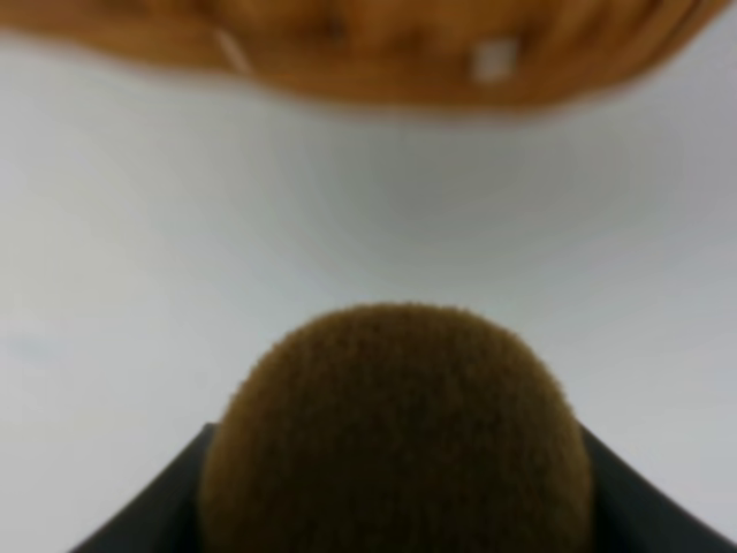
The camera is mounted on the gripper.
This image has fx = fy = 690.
The depth at pixel (397, 218) is 17cm.
A string stretched from pixel (688, 99) to pixel (397, 218) would measure 7cm.
Seen from the camera, pixel (114, 251) lies at a depth of 18cm.
The vector from pixel (308, 181) to pixel (114, 251) has a length of 5cm.
The camera sees pixel (688, 99) at a depth of 16cm.
Relative to the camera, pixel (271, 90) sits at a depth of 16cm.
From pixel (271, 90) to pixel (472, 212) it is 6cm.
From the look of it, pixel (344, 127) is 16cm from the camera.
